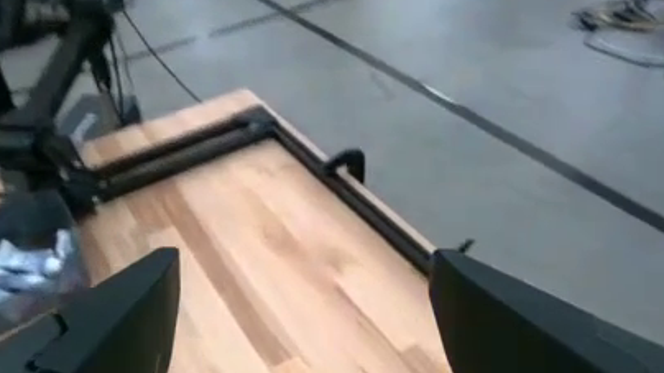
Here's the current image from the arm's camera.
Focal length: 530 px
Question: From the camera, how far is the surface at (469, 207), in cm?
Answer: 206

Question: At what distance from the camera does the surface at (314, 161) appear, in cm?
Answer: 84

Question: The surface at (482, 153) to the surface at (493, 43), how far, in cm?
Answer: 108

Question: Relative to the camera, is the surface at (456, 239) nearer than the surface at (579, 367)? True or false?
Answer: False

Question: Give the 3D distance separating the surface at (469, 207) and the surface at (314, 161). Measure in cm.
Answer: 133

Question: For the surface at (482, 153) and the surface at (493, 43), whose distance to the camera is larger?
Answer: surface at (493, 43)

Question: Is the surface at (391, 140) nearer than 400 cm to the camera or not? True or false?
Answer: True

Question: I'd like to know the distance between the surface at (579, 367) and the surface at (456, 239). Measure in cm.
Answer: 191

